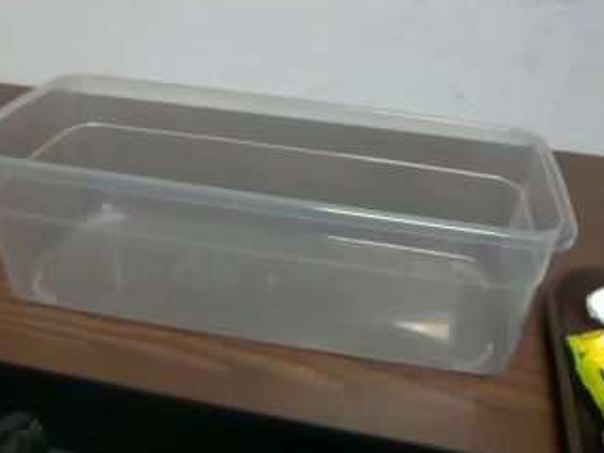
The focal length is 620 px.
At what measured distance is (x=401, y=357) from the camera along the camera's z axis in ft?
1.092

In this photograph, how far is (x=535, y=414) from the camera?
12.08 inches

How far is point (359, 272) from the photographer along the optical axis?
30.4 centimetres

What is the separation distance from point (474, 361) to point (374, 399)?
0.195 ft

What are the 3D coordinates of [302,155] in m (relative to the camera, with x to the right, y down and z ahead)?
(0.001, -0.047, 0.408)

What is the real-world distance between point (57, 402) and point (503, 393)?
21.7cm

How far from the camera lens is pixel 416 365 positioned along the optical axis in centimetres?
33.4

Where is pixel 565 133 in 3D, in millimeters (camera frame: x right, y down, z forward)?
(246, -87, 559)

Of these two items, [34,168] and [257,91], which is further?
[257,91]

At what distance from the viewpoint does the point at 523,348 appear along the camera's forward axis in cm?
34.7

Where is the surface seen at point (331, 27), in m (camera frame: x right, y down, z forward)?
(0.027, -0.178, 0.548)

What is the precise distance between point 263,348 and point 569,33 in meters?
0.383

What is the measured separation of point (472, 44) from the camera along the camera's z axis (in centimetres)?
53.3

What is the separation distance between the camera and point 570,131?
1.828 ft

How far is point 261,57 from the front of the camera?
57.4cm

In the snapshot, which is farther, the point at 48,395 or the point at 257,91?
the point at 257,91

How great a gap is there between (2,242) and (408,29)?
0.371 metres

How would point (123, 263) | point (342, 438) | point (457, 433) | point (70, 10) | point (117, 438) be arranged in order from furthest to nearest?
point (70, 10)
point (123, 263)
point (457, 433)
point (117, 438)
point (342, 438)

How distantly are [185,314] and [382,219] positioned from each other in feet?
0.430

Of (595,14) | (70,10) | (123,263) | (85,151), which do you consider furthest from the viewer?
(70,10)

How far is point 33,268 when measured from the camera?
349 mm

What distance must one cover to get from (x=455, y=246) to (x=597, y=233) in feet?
0.755

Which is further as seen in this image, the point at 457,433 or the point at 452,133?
the point at 452,133
